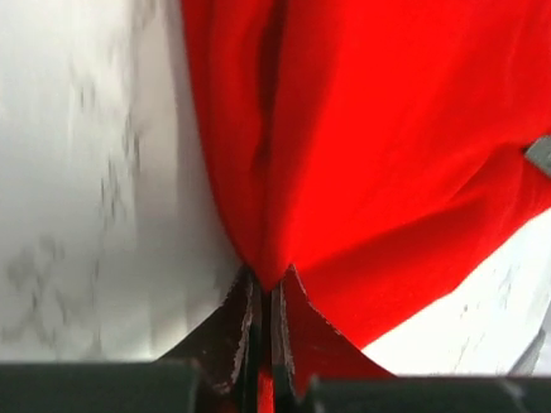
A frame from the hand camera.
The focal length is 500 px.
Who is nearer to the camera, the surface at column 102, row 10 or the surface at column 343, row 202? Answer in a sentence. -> Comparing how far the surface at column 102, row 10 and the surface at column 343, row 202 are from the camera, the nearer is the surface at column 102, row 10.
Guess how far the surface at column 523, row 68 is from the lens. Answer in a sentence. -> Along the camera's viewing axis, the surface at column 523, row 68 is 23.1 centimetres out.
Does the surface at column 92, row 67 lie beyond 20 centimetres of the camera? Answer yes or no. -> No
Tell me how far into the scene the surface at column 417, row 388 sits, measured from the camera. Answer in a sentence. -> Looking through the camera, the surface at column 417, row 388 is about 3.3 centimetres away.
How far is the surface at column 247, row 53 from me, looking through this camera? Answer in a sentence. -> The depth of the surface at column 247, row 53 is 11.7 centimetres.
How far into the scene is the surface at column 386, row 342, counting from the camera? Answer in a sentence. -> The distance between the camera and the surface at column 386, row 342 comes out to 26.5 centimetres.
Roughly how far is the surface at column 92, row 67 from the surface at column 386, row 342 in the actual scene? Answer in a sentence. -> In the real scene, the surface at column 92, row 67 and the surface at column 386, row 342 are separated by 21.7 centimetres, point to point.
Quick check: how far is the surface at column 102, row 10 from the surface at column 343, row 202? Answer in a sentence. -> The segment joining the surface at column 102, row 10 and the surface at column 343, row 202 has a length of 9.6 centimetres.
